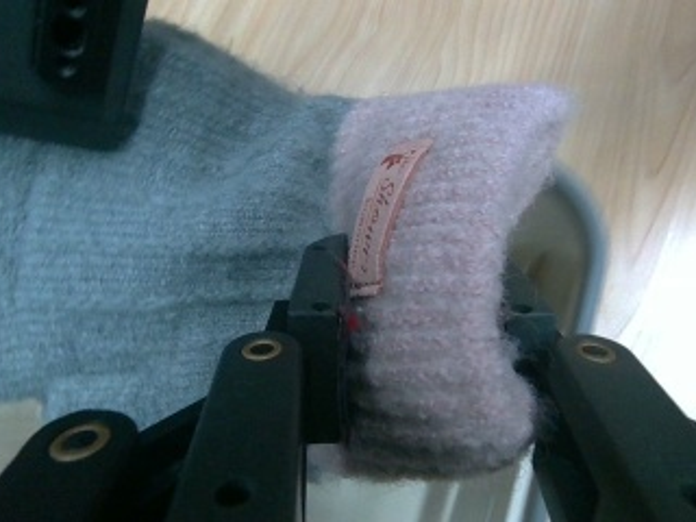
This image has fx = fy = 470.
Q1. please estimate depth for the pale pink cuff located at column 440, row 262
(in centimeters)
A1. About 7.9 centimeters

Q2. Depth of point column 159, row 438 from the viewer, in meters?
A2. About 0.061 meters

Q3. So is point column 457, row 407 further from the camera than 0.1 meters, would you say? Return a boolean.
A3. False

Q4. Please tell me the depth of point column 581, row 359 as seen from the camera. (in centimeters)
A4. About 6.8 centimeters

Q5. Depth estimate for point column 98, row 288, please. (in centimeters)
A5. About 11.0 centimeters

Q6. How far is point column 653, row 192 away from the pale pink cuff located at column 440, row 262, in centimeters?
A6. About 21.3 centimeters

